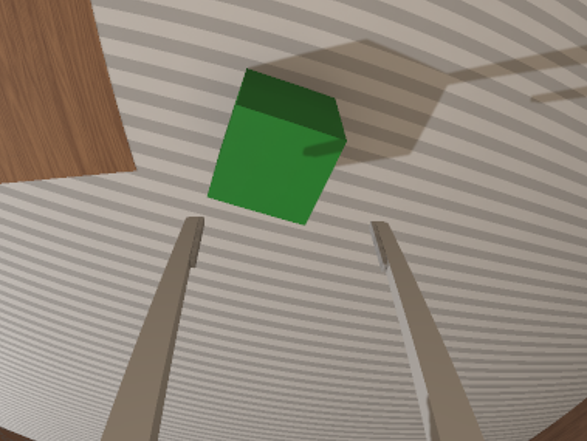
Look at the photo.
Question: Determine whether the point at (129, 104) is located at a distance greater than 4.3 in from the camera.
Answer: yes

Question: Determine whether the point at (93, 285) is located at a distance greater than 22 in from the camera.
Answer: no

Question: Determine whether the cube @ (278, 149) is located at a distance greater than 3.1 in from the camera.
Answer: yes

